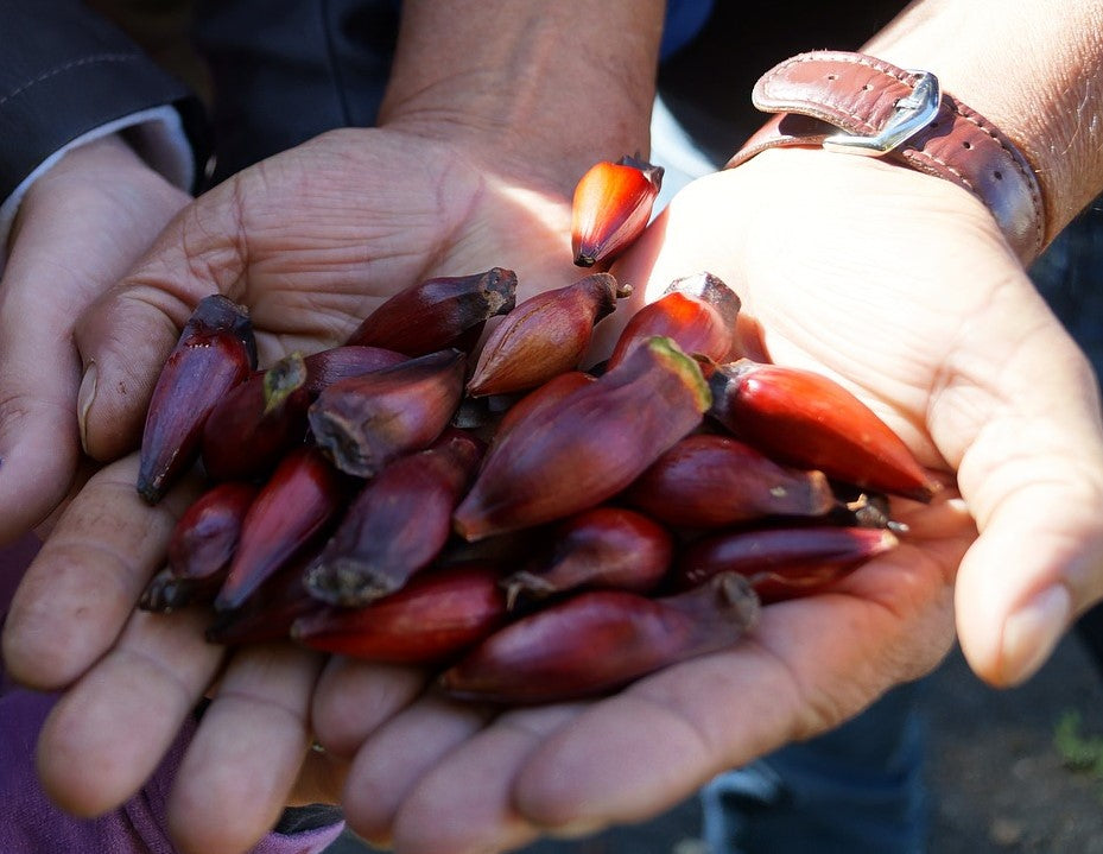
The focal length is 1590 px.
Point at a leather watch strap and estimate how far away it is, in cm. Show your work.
Pixel: (929, 149)
Edge pixels: (767, 73), (1040, 194)
Size in the image = sqrt((1040 - 767)^2 + (194 - 73)^2) = 299 px
Actual size ≈ 6.0 cm
Distance = focal length * actual size / size in the image = 1590 * 6.0 / 299 = 31.9 cm
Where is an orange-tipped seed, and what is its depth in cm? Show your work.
Pixel: (612, 208)
Edge pixels: (577, 264), (641, 160)
Size in the image = sqrt((641 - 577)^2 + (264 - 160)^2) = 122 px
Actual size ≈ 2.7 cm
Distance = focal length * actual size / size in the image = 1590 * 2.7 / 122 = 35.2 cm
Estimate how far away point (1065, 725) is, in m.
0.459
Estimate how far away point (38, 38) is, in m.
0.373
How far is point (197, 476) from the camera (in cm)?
30.6
